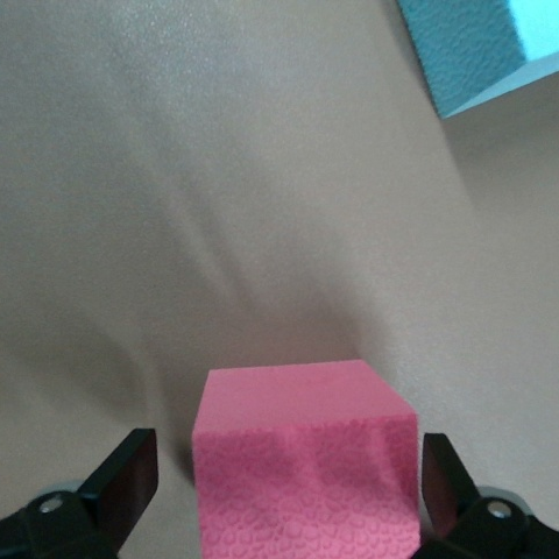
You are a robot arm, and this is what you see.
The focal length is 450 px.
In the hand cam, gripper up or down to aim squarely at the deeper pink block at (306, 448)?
Up
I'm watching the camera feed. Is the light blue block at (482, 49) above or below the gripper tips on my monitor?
Above
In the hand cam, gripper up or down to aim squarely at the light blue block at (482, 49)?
Up
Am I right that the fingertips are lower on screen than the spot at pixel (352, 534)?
No
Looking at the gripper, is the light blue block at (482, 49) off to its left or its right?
Right
